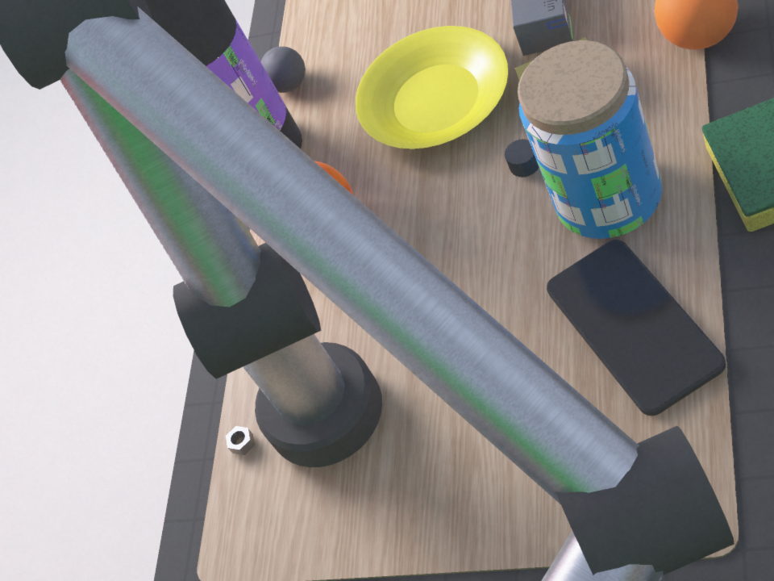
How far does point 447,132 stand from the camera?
120.2 centimetres

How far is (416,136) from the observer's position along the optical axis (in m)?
1.21

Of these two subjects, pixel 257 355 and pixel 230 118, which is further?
pixel 257 355

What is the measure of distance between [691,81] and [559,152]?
208mm

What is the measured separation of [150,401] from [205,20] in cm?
107.0

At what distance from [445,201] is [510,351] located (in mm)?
402

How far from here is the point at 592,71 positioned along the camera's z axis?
1005 millimetres

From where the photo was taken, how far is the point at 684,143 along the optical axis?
112.7cm

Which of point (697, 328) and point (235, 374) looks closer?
point (697, 328)

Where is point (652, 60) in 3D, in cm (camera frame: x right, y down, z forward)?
(22.7, -19.6, 118.6)

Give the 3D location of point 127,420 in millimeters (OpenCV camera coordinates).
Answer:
(-388, 194, 2082)

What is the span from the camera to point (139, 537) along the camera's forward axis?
6.426 ft

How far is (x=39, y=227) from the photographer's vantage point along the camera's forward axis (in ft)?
7.79

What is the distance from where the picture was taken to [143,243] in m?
2.27

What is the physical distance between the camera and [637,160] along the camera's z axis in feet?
3.40

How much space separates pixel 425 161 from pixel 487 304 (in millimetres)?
167

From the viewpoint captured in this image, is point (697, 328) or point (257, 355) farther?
point (697, 328)
